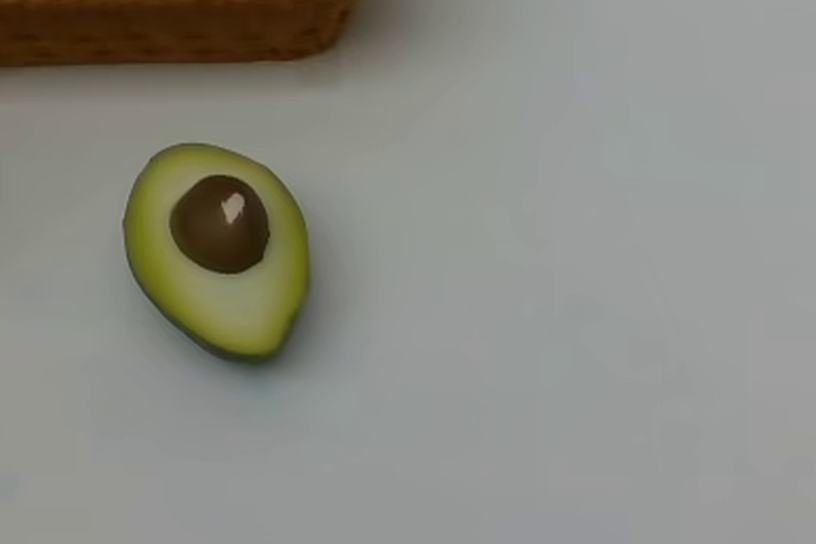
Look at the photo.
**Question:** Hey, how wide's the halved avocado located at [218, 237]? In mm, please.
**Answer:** 72 mm.

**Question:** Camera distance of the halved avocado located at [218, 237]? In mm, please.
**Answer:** 441 mm.

